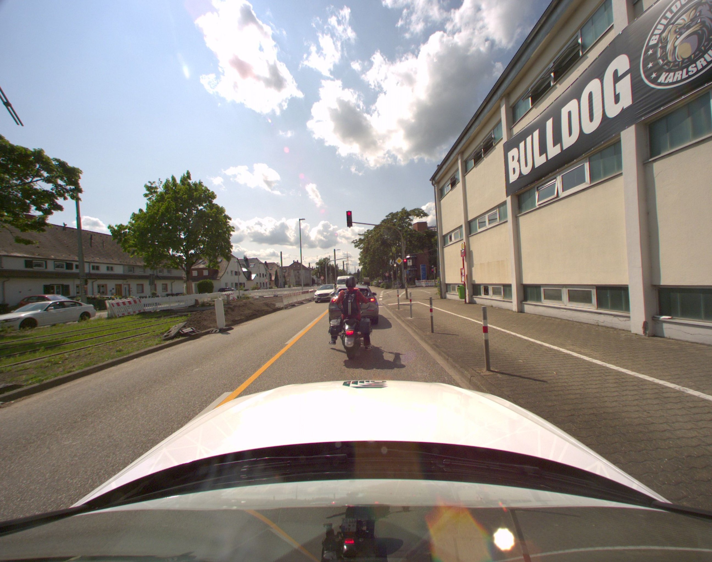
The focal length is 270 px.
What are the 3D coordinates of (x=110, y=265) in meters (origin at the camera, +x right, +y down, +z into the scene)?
(-33.76, -1.80, 35.84)

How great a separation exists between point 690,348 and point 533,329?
8.32 feet

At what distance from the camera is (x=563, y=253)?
7601 millimetres

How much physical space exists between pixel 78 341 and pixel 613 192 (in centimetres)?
1589

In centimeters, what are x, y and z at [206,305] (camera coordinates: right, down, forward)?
(-1384, 234, 2381)

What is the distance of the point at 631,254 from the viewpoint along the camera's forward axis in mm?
5542

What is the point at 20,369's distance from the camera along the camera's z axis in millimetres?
5690

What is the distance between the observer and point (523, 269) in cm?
947

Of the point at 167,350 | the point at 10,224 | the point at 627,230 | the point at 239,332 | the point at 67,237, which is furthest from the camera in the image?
the point at 67,237

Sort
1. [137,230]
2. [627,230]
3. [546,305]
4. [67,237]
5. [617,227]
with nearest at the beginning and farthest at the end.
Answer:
1. [627,230]
2. [617,227]
3. [546,305]
4. [137,230]
5. [67,237]

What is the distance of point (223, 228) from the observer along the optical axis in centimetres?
2422

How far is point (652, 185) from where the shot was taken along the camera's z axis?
17.1 feet

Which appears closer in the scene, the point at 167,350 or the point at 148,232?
the point at 167,350

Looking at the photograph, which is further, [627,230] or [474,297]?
[474,297]

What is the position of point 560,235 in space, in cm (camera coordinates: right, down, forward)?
(573, -126, 765)

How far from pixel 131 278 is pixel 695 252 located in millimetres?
51390

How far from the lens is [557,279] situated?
7.86 meters

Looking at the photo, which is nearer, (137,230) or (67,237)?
(137,230)

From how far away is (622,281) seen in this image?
19.5ft

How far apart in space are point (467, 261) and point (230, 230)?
23028 millimetres

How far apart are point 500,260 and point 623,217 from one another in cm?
532

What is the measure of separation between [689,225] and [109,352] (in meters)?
12.7

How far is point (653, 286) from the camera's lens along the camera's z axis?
5.35 metres
